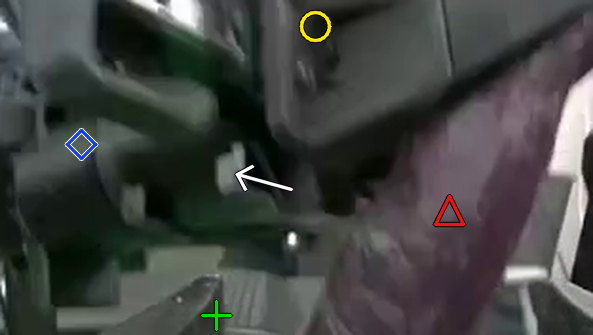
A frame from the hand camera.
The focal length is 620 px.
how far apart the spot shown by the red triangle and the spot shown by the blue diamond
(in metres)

0.140 m

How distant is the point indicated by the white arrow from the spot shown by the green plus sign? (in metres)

0.104 m

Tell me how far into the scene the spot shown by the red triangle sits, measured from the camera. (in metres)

0.148 m

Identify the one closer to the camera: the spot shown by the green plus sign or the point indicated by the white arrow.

the spot shown by the green plus sign

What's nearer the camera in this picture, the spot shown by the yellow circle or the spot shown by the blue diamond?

the spot shown by the yellow circle

